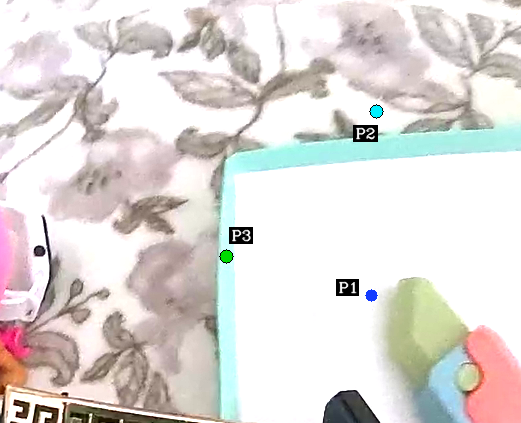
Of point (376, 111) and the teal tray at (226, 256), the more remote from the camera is point (376, 111).
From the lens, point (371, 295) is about 203 millimetres away.
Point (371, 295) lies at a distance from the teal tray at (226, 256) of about 64 millimetres.
